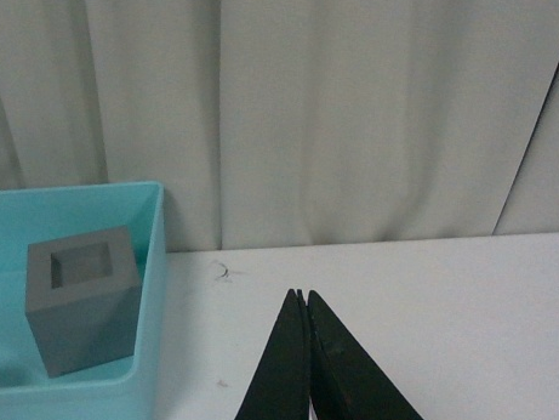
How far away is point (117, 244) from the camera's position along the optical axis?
424 millimetres

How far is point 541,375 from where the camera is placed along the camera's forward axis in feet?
1.43

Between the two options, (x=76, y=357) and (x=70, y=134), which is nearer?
(x=76, y=357)

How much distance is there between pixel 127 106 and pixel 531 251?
1.532ft

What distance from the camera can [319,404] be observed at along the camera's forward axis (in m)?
0.08

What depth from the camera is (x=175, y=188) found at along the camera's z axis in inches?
19.45

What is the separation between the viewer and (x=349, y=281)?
520mm

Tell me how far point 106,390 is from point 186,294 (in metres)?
0.20

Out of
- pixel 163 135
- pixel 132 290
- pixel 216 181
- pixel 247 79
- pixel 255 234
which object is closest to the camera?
pixel 132 290

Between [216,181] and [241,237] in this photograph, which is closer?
[216,181]

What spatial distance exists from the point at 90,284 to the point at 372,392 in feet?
1.16

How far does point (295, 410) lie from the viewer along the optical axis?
0.224ft

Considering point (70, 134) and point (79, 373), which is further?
point (70, 134)

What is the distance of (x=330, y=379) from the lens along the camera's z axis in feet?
0.25

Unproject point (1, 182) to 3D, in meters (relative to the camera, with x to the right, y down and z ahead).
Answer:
(-0.284, -0.028, 0.471)

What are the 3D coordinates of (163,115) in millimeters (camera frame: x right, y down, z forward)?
(-109, -88, 442)

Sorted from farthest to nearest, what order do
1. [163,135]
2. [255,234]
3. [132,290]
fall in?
[255,234] > [163,135] > [132,290]

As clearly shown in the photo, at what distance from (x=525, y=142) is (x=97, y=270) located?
43.0 cm

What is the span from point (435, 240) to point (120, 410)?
1.327ft

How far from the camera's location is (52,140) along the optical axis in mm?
441

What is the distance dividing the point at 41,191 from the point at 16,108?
85 mm

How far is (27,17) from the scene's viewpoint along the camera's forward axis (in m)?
0.37

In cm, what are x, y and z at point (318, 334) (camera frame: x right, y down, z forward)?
(0.6, 2.1, 8.4)
